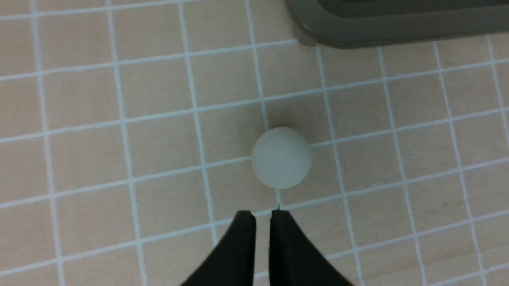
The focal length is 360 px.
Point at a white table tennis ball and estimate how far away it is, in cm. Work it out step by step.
Position in the image: (281, 157)
Endpoints: (260, 181), (302, 135)
Apparent size = √((302 − 260)² + (181 − 135)²) = 62 px
Real size ≈ 4.0 cm
Depth = focal length × real size / apparent size = 360 × 4.0 / 62 = 23.2 cm
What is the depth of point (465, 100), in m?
0.291
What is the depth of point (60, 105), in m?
0.236
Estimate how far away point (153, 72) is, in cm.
25.0
